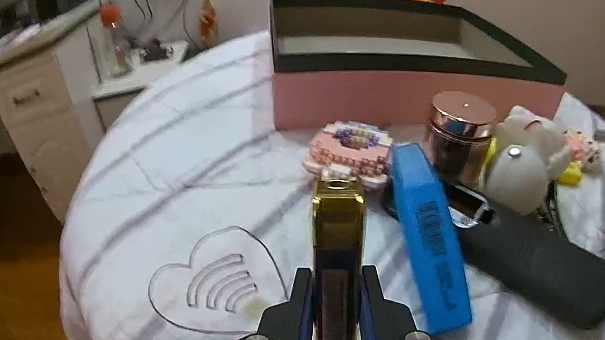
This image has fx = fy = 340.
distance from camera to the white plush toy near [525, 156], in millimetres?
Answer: Approximately 174 mm
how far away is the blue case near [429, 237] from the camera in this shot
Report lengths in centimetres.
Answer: Approximately 15 cm
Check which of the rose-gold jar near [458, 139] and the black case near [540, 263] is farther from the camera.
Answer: The rose-gold jar
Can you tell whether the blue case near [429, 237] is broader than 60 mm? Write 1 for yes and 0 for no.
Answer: 0
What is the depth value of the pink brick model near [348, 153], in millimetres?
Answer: Approximately 191 mm
